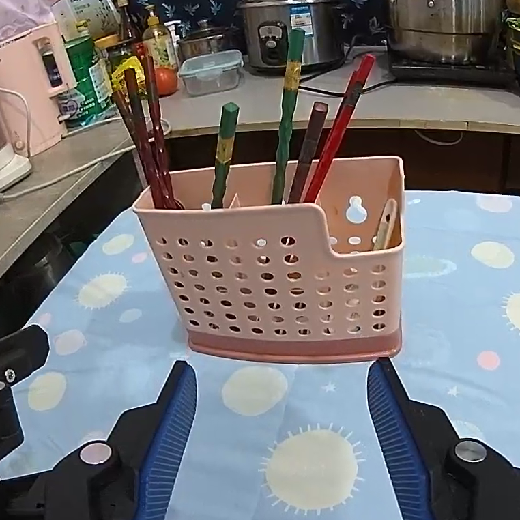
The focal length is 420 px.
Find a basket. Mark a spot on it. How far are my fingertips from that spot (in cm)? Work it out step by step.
Where the fingertips would meet: at (285, 383), depth ≈ 12.9 cm
Basket: at (265, 284), depth ≈ 29.7 cm
Forward = object depth - fingertip depth = 29.7 - 12.9 = 16.8 cm
Right of the fingertips ≈ -1.2 cm
Down from the fingertips ≈ -2.4 cm
Distance = √(forward² + right² + down²) = √(16.8² + (-1.2)² + (-2.4)²) = 17.0 cm
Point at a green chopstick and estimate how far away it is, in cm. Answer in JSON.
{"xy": [228, 127], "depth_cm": 21.5}
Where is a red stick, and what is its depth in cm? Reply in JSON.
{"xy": [364, 68], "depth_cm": 25.7}
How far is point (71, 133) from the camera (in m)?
0.761
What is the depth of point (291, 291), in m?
0.299
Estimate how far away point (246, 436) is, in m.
0.294
